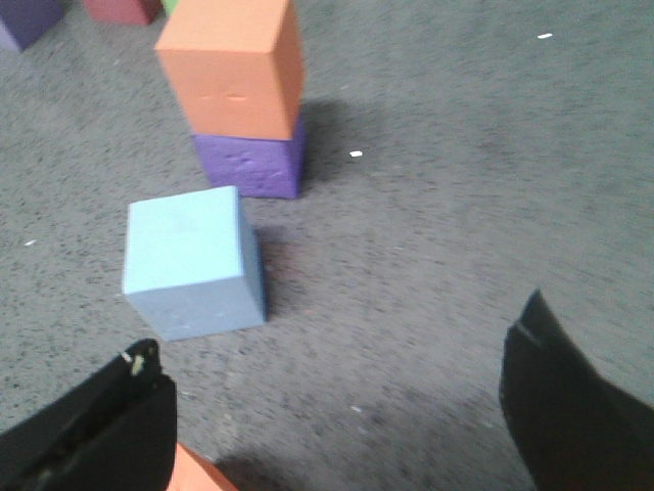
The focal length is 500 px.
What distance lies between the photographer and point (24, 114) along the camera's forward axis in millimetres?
421

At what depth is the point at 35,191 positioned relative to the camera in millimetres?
371

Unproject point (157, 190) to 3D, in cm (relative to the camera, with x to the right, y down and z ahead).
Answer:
(-12.0, -3.1, 36.4)

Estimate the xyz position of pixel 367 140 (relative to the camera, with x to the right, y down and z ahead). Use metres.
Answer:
(0.033, -0.070, 0.377)

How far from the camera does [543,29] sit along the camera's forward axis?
0.437 meters

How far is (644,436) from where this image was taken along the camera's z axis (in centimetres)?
7.0

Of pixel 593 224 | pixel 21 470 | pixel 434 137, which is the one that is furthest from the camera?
pixel 434 137

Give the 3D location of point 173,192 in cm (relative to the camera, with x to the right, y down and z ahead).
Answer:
(-10.8, -2.9, 36.2)

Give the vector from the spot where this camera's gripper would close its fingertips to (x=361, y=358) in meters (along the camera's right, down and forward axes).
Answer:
(0.018, 0.038, 0.167)

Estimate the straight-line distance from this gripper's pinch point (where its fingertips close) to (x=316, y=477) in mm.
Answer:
161

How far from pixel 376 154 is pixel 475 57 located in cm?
13.6

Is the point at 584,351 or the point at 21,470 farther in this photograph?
the point at 584,351

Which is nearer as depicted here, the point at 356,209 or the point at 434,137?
the point at 356,209

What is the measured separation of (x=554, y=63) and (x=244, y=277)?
1.040 feet

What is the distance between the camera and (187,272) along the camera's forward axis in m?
0.253

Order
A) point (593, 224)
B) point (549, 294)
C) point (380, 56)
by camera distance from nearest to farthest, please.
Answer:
point (549, 294) → point (593, 224) → point (380, 56)

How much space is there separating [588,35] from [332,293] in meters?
0.321

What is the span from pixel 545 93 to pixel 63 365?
38.3 cm

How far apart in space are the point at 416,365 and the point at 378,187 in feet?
0.420

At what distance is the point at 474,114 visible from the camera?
1.261ft

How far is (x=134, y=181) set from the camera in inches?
14.59

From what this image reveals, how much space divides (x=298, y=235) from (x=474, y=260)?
113mm

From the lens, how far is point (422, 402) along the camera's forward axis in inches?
10.56

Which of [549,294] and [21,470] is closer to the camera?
[21,470]

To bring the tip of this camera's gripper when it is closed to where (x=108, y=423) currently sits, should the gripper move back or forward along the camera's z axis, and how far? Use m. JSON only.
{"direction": "back", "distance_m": 0.028}

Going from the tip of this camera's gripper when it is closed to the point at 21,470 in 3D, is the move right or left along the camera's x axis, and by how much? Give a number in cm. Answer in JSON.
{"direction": "left", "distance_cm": 4.3}

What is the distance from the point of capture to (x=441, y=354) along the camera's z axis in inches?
11.09
